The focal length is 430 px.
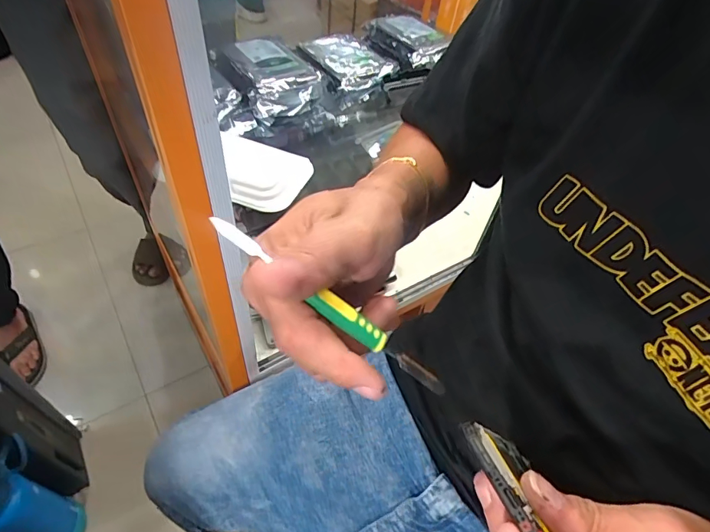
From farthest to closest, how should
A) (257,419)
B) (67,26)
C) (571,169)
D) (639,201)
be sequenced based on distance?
(67,26), (257,419), (571,169), (639,201)

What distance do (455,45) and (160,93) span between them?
28.1 cm

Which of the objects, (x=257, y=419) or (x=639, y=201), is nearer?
(x=639, y=201)

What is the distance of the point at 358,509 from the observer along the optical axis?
15.57 inches

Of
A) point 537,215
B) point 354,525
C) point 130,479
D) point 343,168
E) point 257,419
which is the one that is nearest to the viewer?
point 537,215

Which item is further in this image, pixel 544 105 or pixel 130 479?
pixel 130 479

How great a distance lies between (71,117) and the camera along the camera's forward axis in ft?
2.273

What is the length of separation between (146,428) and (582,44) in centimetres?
103.9

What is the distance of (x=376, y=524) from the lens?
38.2 cm

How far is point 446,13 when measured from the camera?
897 mm

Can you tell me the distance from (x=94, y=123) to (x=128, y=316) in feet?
1.647

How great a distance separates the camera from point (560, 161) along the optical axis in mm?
248

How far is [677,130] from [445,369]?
0.249 metres

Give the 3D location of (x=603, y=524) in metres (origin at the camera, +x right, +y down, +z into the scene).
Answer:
(0.105, 0.109, 0.182)

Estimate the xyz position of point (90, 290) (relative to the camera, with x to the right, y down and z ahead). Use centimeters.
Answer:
(-66.9, 6.1, 109.2)

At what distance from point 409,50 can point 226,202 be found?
53.5 centimetres

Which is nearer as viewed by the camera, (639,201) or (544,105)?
(639,201)

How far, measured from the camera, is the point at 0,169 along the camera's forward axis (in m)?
1.283

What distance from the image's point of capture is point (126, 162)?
776 mm

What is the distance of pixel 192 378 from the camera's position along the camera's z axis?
3.399 feet

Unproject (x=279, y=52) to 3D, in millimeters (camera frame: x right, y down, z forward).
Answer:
(-120, -339, 685)

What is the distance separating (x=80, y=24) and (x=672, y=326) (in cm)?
67.3

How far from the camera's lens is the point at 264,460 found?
464 millimetres
